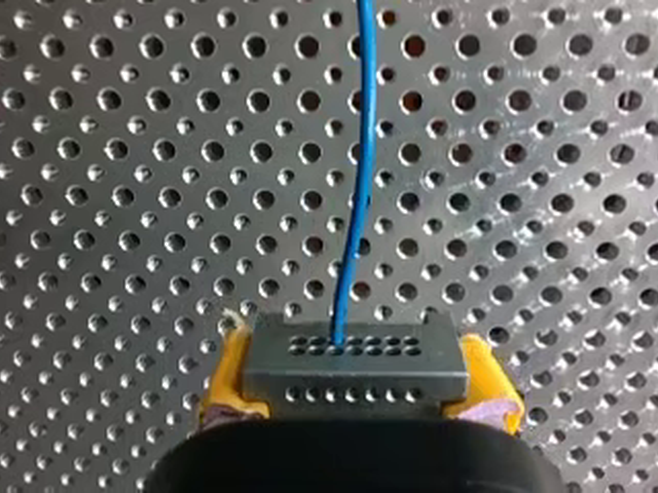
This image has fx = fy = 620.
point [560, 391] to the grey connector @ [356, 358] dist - 0.196 metres
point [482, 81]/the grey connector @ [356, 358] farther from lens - Point [482, 81]
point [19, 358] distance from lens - 0.301 metres
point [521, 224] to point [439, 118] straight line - 0.055 metres
